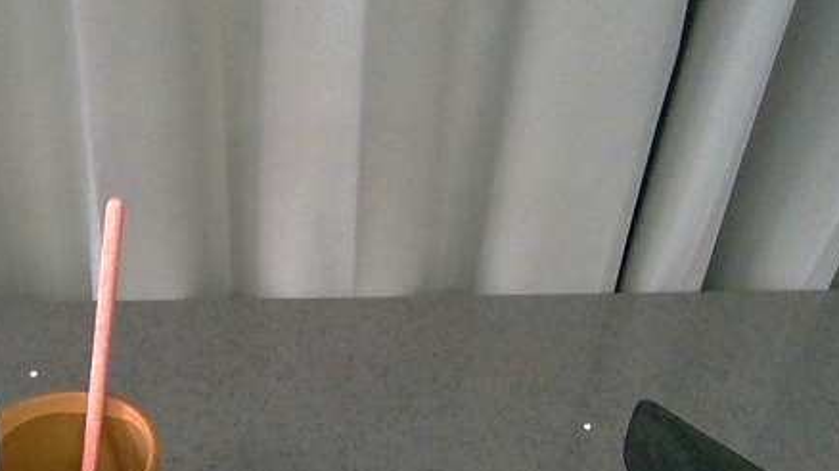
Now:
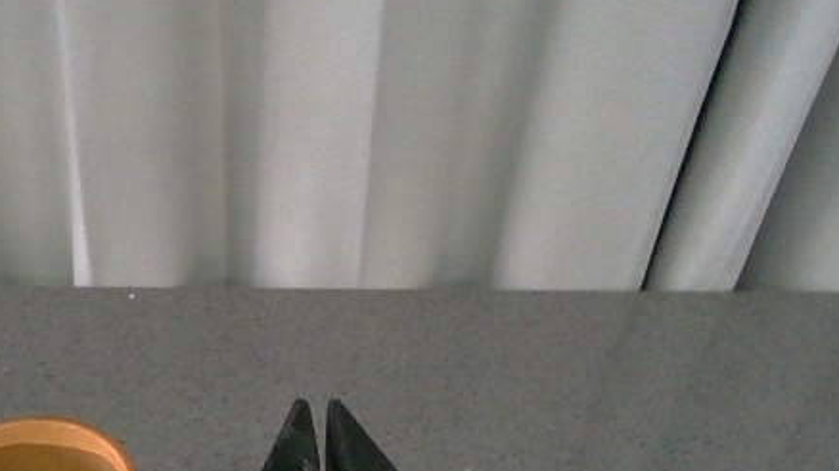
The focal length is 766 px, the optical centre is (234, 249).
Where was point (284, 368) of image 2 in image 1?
[286, 367]
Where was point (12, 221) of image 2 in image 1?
[35, 241]
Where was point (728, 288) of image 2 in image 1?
[694, 288]
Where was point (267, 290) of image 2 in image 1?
[269, 300]
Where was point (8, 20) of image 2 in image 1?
[32, 60]
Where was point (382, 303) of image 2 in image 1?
[375, 308]
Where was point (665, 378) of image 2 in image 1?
[634, 368]
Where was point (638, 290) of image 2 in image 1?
[612, 292]
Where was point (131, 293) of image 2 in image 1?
[144, 305]
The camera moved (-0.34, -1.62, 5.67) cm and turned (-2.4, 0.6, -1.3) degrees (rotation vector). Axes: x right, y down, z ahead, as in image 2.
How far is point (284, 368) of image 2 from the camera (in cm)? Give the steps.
Match in image 1: (286, 367)
Lens distortion: small
Without the rotation = (286, 367) rotated by (2.4, -0.6, 1.3) degrees = (275, 335)
Shift in y = 335 − 368 = -33 px
Pixels from centre = 335 − 249 = 86 px
Depth = (focal length × move down − pixels from centre × move ahead) ÷ shift = (766 × (-1.62) − 86 × 5.67) ÷ (-33) = (-1240.92 − 487.62) ÷ (-33) = -1728.54 ÷ (-33) = 52.4 cm
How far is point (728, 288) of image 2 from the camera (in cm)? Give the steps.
Match in image 1: (694, 288)
Lens distortion: small
Without the rotation = (694, 288) rotated by (2.4, -0.6, 1.3) degrees = (682, 266)
Shift in x = 682 − 728 = -46 px
Pixels from centre = 682 − 234 = 448 px
Depth = (focal length × move right − pixels from centre × move ahead) ÷ shift = (766 × (-0.34) − 448 × 5.67) ÷ (-46) = (-260.44 − 2540.16) ÷ (-46) = -2800.6 ÷ (-46) = 60.9 cm
